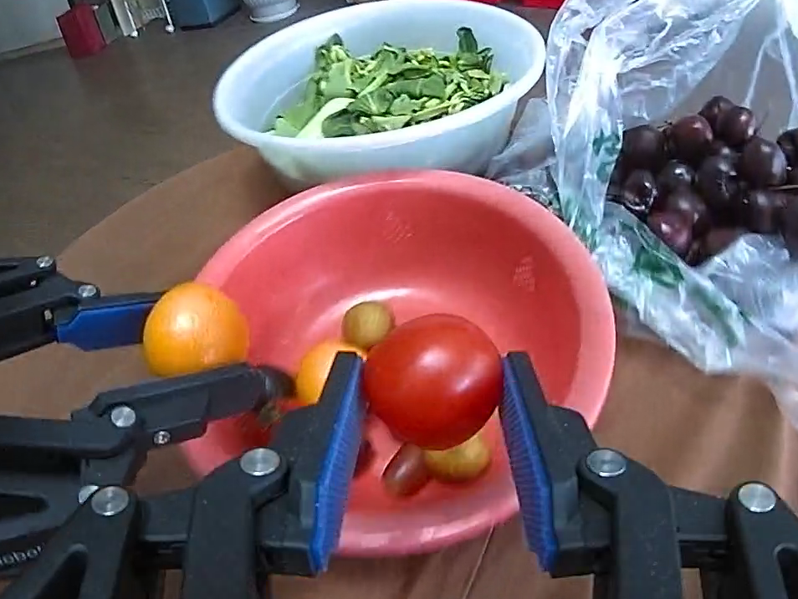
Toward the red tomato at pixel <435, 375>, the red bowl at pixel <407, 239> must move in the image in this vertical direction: down.
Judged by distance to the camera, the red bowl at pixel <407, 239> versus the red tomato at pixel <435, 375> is farther.
